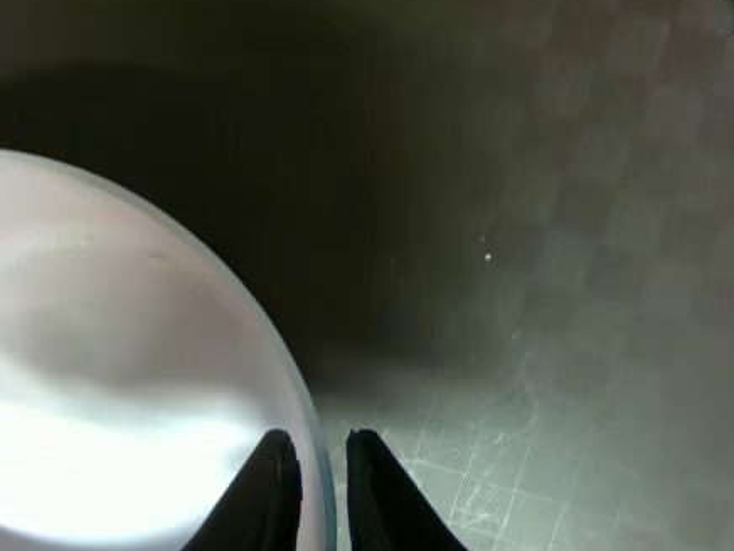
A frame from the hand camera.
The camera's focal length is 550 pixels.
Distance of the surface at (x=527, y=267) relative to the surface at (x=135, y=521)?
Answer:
around 112 millimetres
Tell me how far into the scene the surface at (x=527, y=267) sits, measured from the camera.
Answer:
around 131 millimetres
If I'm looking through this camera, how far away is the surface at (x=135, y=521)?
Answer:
around 128 millimetres
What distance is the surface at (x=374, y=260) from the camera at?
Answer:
around 130 millimetres
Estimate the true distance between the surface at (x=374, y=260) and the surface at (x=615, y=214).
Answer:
around 56 millimetres
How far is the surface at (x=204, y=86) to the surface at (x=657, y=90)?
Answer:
around 103 millimetres
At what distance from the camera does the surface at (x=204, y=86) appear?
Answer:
around 125 millimetres
